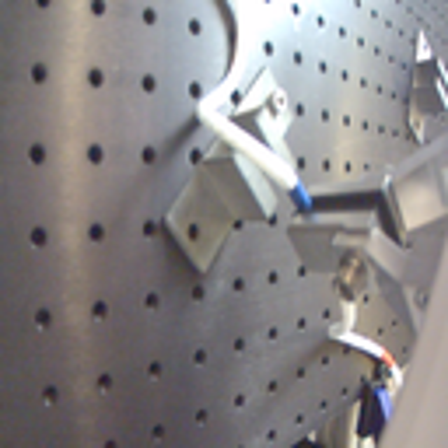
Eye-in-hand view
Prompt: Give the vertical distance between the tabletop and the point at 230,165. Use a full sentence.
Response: The point at 230,165 is 0.9 in above the tabletop.

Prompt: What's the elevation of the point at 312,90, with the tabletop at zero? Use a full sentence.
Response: The point at 312,90 is 0.0 in above the tabletop.

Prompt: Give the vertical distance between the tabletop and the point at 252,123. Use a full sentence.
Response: The point at 252,123 is 1.0 in above the tabletop.

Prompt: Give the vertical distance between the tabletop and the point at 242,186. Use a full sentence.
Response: Relative to the tabletop, the height of the point at 242,186 is 0.9 in.

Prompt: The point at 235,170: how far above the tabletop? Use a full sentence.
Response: The point at 235,170 is 1.0 in above the tabletop.

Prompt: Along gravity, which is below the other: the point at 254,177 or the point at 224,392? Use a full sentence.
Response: Of the point at 254,177 and the point at 224,392, the point at 224,392 is lower.

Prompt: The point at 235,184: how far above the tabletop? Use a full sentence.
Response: Measured up from the tabletop, the point at 235,184 is at 0.8 in.

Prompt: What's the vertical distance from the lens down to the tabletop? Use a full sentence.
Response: The lens's height over the tabletop is 5.9 in.

